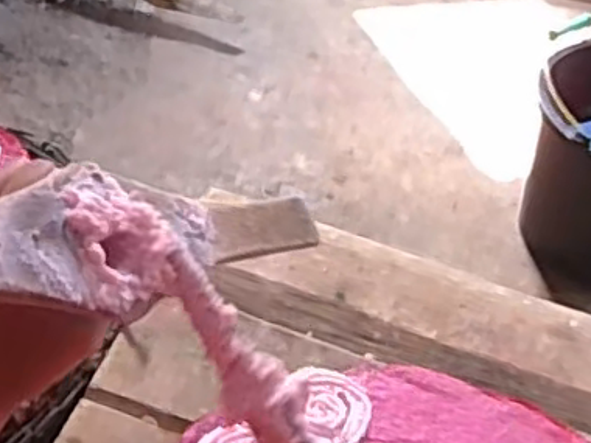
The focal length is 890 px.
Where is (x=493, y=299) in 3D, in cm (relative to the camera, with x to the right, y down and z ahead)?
(18.1, 7.3, 84.8)

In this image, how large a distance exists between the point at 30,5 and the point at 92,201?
1525mm

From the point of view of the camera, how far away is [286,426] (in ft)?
1.20

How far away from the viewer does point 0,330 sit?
0.35m

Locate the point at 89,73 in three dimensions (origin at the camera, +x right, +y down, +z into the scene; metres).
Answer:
(-0.370, -0.265, 1.565)

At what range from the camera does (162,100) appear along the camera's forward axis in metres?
1.50

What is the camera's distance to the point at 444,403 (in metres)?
0.73

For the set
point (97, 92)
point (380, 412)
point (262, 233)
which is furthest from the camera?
point (97, 92)

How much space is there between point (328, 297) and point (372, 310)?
0.04 meters

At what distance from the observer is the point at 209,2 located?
165.0 centimetres

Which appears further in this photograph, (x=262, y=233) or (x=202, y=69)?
(x=202, y=69)

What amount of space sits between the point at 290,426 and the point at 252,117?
114.7 cm

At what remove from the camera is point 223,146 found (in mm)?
1429

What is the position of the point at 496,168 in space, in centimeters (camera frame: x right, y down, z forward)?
(33.3, -8.7, 155.2)

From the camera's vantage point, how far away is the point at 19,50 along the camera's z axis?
5.222ft

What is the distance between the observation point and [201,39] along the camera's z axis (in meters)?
1.67

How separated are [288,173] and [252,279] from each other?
2.092 ft

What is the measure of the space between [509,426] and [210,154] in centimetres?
80.7

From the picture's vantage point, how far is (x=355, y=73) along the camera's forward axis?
1.65 m

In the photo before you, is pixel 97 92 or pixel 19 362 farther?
pixel 97 92

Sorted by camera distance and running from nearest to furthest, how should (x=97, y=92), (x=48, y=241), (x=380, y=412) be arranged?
(x=48, y=241) → (x=380, y=412) → (x=97, y=92)

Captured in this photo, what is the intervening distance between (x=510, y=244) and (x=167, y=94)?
0.61 meters

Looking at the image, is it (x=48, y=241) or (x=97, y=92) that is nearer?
(x=48, y=241)
